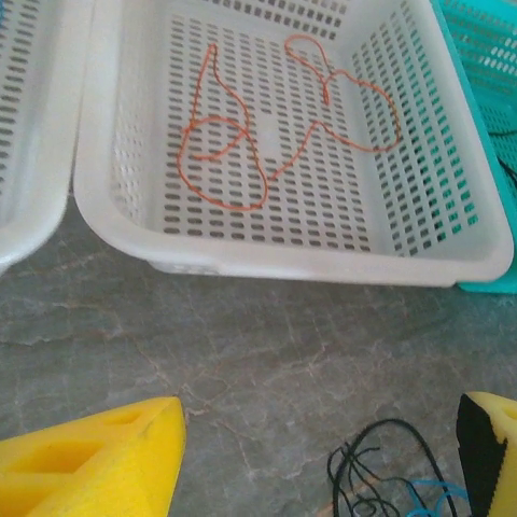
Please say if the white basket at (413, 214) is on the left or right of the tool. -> The answer is right.
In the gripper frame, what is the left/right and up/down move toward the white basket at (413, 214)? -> Move 0.077 m to the right and 0.047 m down.
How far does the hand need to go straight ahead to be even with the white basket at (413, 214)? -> Roughly 0.263 m.
